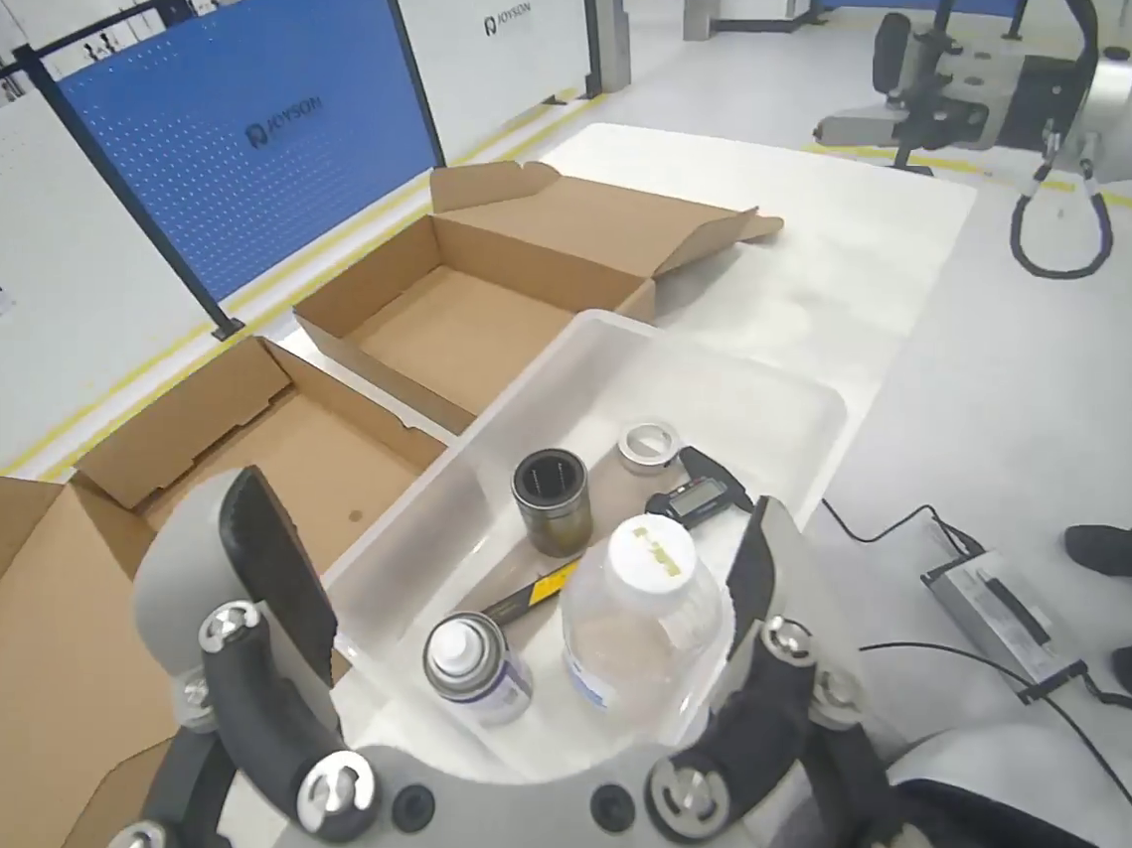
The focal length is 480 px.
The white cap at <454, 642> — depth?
Roughly 22.1 cm
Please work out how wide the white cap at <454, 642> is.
Roughly 2.5 cm
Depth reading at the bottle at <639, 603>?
Roughly 15.7 cm
